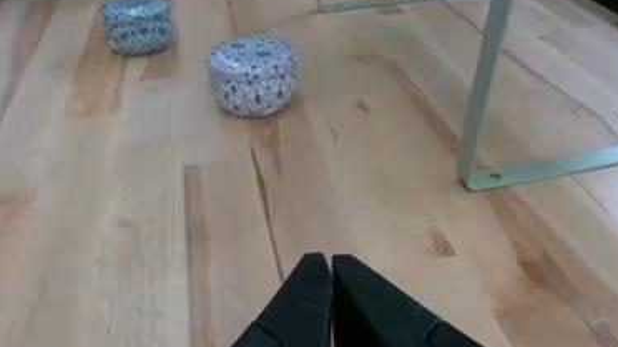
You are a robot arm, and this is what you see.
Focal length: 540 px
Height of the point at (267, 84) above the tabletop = 0.027 m.
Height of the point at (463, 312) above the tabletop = 0.000 m.
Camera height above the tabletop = 0.194 m.
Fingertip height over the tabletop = 0.111 m.
